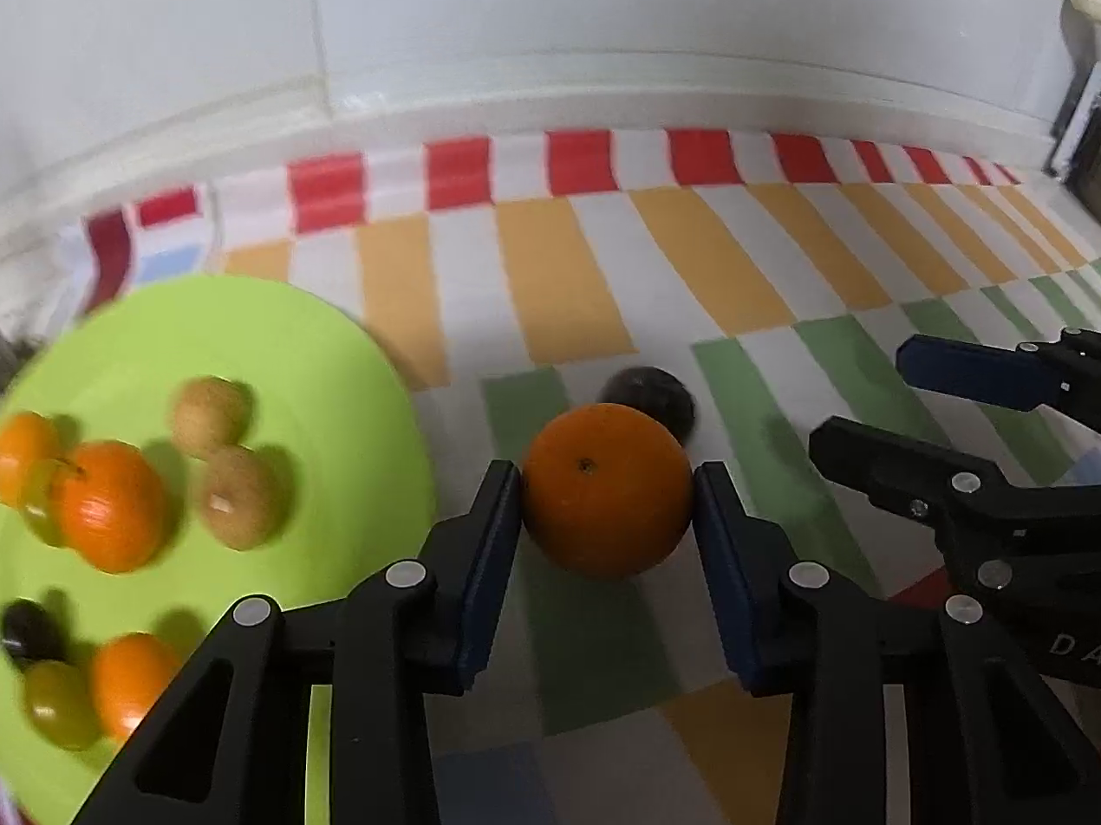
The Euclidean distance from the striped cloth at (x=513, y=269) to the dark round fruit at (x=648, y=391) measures 0.096 meters.
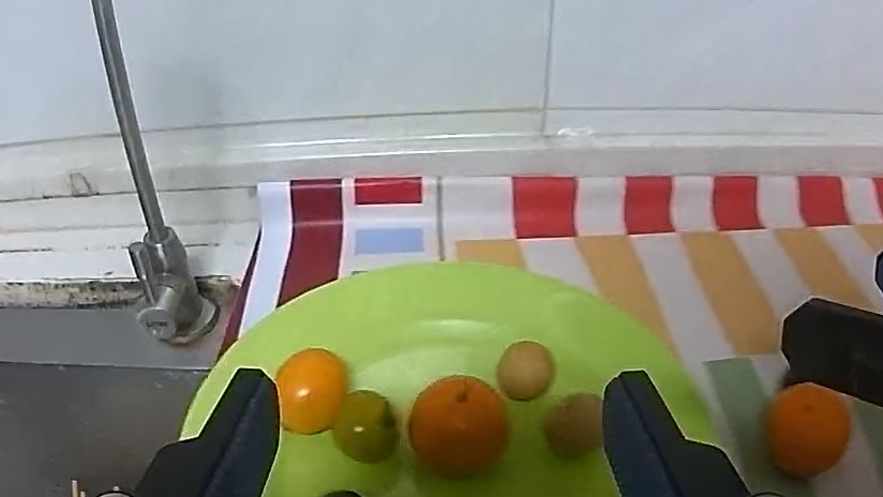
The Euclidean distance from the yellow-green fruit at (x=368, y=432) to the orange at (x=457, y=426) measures 0.037 meters.
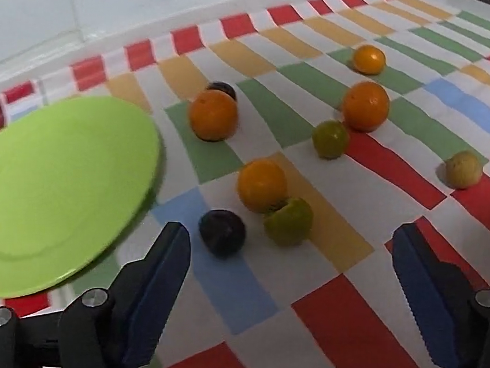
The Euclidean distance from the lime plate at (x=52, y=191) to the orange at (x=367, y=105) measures 0.264 meters.
